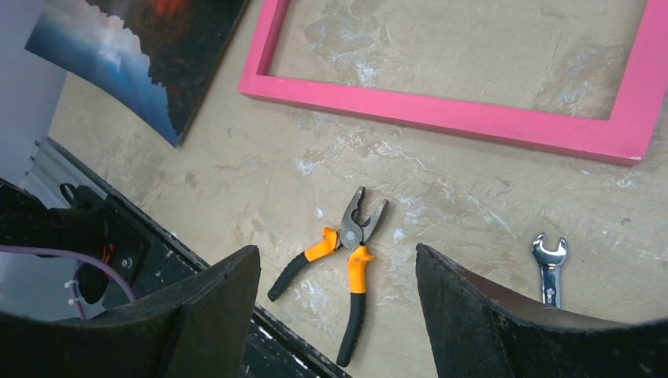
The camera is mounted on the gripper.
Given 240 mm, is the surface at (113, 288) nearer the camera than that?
no
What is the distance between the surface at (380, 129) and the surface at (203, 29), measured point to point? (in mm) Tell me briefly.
roughly 274 mm
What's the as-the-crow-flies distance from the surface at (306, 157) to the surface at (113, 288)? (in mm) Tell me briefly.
I'd say 339 mm.
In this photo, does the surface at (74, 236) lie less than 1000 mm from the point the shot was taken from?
yes
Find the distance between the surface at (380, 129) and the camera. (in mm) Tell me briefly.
Its depth is about 290 mm.
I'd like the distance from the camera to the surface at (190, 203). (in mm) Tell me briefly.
Estimated at 395 mm.
